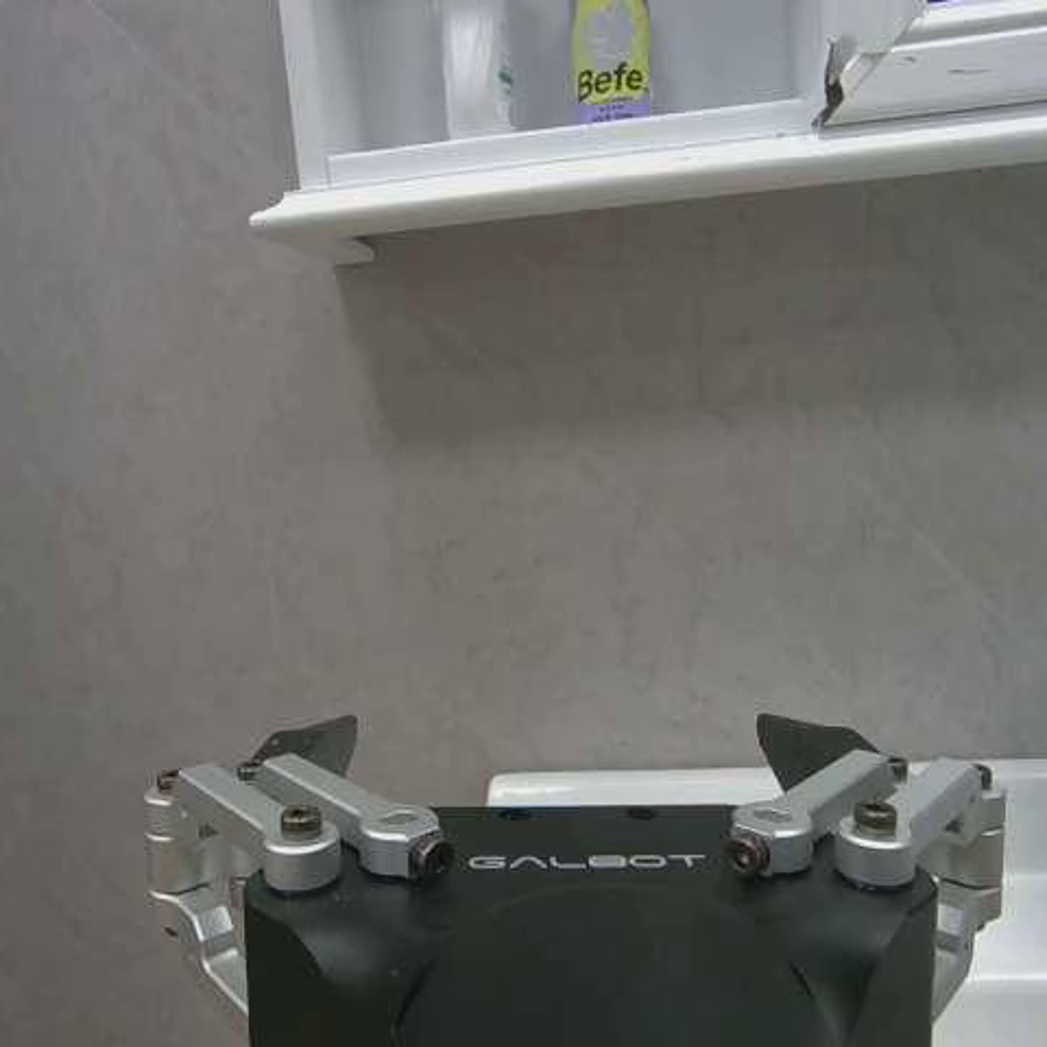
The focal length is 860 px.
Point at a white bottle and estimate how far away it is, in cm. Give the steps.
Position in the image: (478, 77)
Edges: (443, 69), (510, 65)
Span in the image = √((510 - 443)² + (69 - 65)²) = 67 px
True span ≈ 3.8 cm
Distance = focal length · true span / span in the image = 860 · 3.8 / 67 = 48.8 cm
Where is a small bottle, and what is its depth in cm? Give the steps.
Position in the image: (614, 66)
Edges: (574, 62), (648, 62)
Span in the image = 648 - 574 = 74 px
True span ≈ 4.1 cm
Distance = focal length · true span / span in the image = 860 · 4.1 / 74 = 47.6 cm
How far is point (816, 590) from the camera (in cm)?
56.9
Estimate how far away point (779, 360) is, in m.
0.545
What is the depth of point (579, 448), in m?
0.573
